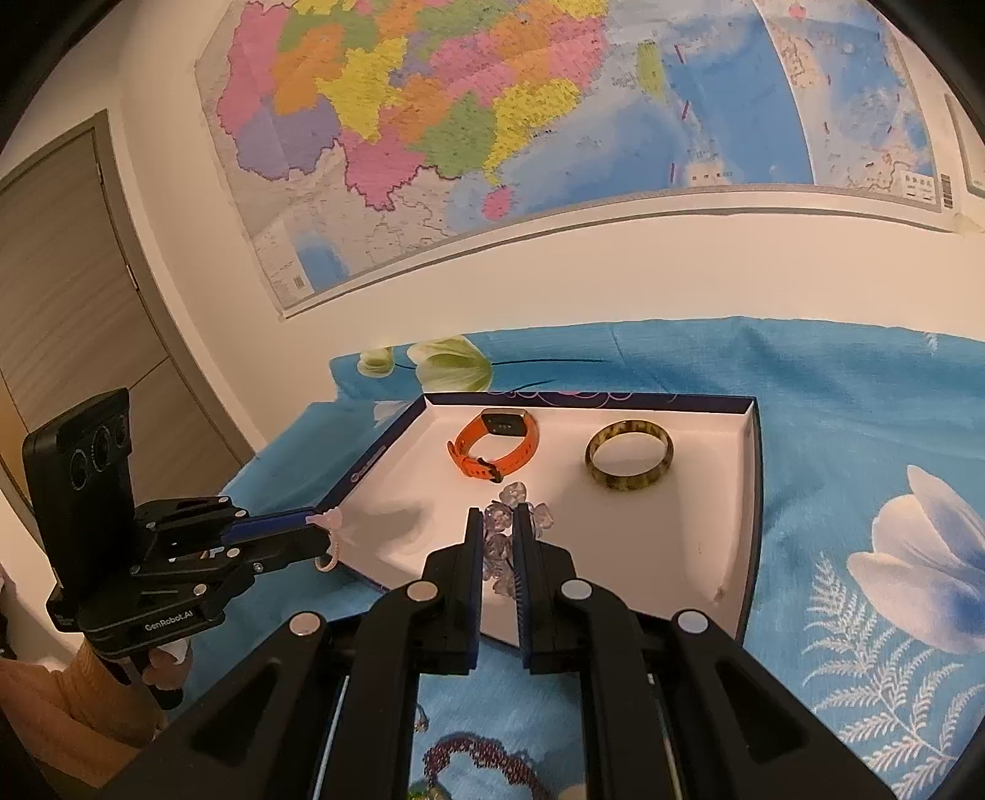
**Is a finger opening of 4.4 cm too small for the orange watch?**
yes

**What is the camera-frame offset (left/right, up/down, forward/back) of the orange watch at (494, 420) relative to the map at (374, 132)? Answer in cm. Positive means left and down and forward.**
(-12.7, 30.8, 1.4)

